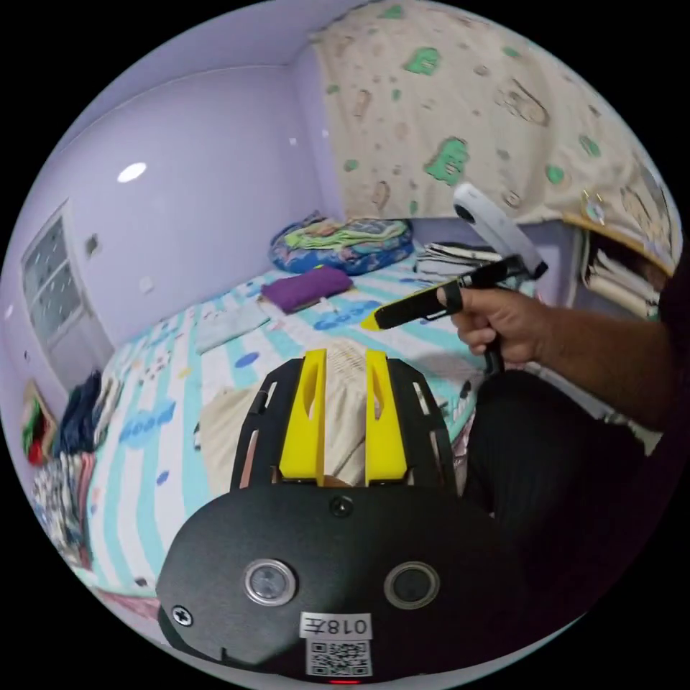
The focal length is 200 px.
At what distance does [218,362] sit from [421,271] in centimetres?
77.9

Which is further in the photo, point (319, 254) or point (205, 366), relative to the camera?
point (319, 254)

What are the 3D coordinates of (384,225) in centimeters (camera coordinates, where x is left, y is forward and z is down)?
(-22.6, 105.0, -74.0)

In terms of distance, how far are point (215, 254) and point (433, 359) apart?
1633 millimetres

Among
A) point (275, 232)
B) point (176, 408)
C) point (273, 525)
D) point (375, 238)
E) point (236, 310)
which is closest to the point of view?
point (273, 525)

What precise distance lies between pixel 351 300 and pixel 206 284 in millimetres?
1270

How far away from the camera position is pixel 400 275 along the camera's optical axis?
2.910ft

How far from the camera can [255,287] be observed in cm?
123.0

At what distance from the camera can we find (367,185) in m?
1.047

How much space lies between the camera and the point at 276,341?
0.580 metres

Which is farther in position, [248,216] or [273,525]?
[248,216]

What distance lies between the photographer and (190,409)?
391 millimetres

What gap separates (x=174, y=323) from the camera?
3.435ft

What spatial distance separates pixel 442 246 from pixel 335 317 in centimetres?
48.8

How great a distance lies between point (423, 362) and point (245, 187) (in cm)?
176.9

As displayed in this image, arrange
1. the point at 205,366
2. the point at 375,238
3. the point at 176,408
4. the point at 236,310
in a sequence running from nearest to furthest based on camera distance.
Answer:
the point at 176,408 → the point at 205,366 → the point at 236,310 → the point at 375,238

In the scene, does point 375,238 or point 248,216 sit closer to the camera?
point 375,238

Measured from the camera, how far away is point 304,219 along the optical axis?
1.474 m

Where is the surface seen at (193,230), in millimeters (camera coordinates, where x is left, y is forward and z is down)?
(1130, 1067, -884)

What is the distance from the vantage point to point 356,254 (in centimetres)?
91.5

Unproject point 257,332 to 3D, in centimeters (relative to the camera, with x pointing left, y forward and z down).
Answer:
(30.9, 65.8, -6.2)

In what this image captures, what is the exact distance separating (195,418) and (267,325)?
15.93 inches

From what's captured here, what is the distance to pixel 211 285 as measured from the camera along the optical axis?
1311 millimetres
